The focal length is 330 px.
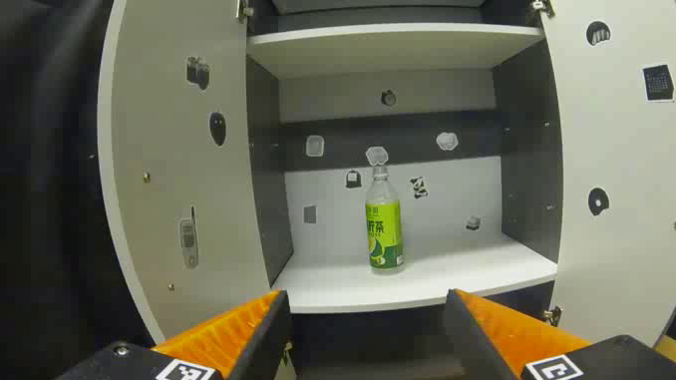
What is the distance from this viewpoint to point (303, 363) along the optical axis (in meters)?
0.543

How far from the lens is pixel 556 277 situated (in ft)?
1.364

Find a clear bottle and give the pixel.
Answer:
(383, 219)

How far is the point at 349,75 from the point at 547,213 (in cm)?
52.0

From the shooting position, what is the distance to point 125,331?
60.8 centimetres

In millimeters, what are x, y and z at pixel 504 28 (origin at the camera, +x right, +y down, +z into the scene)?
(256, -280, 385)

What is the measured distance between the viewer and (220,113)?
0.331 m

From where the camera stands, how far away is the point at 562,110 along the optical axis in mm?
372

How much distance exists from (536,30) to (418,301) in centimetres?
52.3

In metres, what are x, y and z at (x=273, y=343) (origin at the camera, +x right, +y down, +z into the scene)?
(-0.030, 0.079, 0.127)

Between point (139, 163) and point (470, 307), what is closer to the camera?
point (470, 307)

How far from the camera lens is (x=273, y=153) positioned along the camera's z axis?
23.98 inches

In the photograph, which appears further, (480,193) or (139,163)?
(480,193)

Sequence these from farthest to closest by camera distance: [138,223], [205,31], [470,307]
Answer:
1. [205,31]
2. [138,223]
3. [470,307]

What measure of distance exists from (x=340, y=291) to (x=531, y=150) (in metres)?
0.449

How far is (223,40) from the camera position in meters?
0.325

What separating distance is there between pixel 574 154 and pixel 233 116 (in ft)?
1.535

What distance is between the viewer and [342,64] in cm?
57.7
